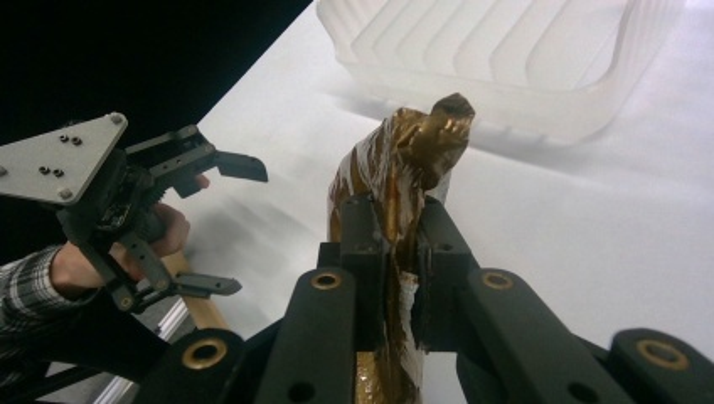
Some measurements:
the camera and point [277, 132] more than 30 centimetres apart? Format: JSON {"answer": true}
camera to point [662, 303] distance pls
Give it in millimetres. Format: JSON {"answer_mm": 171}
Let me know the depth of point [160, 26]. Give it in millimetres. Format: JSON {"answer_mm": 538}
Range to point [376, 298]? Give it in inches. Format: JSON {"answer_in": 3.1}
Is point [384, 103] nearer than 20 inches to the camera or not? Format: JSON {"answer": true}
